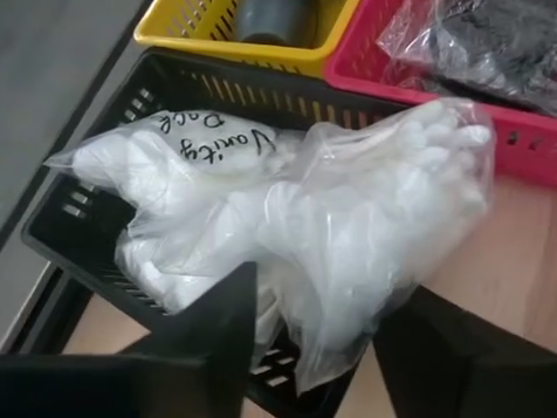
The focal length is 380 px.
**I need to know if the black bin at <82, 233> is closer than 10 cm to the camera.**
Nope.

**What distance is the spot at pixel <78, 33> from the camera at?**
The estimated depth of the spot at pixel <78, 33> from the camera is 208.2 cm.

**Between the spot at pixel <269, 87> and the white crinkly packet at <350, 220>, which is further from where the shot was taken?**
For the white crinkly packet at <350, 220> versus the spot at pixel <269, 87>, the deeper object is the spot at pixel <269, 87>.

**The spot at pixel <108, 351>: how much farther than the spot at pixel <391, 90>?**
Relative to the camera, the spot at pixel <108, 351> is deeper than the spot at pixel <391, 90> by 6.3 cm.

